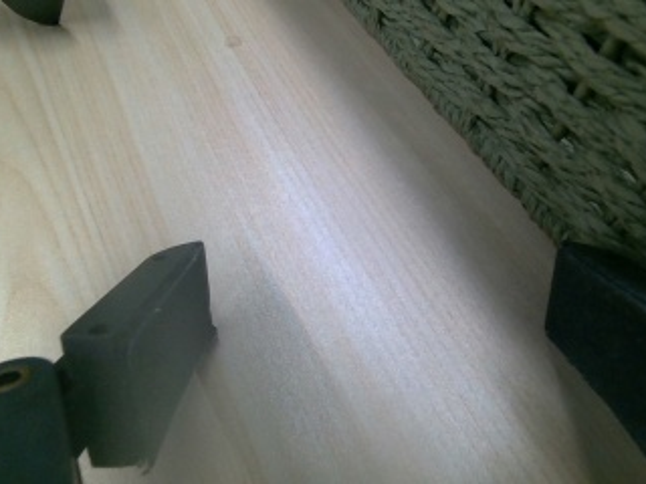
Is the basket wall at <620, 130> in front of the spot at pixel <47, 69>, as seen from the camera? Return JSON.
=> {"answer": true}
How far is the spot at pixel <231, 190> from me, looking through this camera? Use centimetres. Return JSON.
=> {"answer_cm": 12}
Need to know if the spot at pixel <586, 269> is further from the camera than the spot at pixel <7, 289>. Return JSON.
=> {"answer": false}
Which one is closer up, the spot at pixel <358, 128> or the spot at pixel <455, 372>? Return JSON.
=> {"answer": "spot at pixel <455, 372>"}
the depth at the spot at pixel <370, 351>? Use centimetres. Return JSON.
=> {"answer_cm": 10}
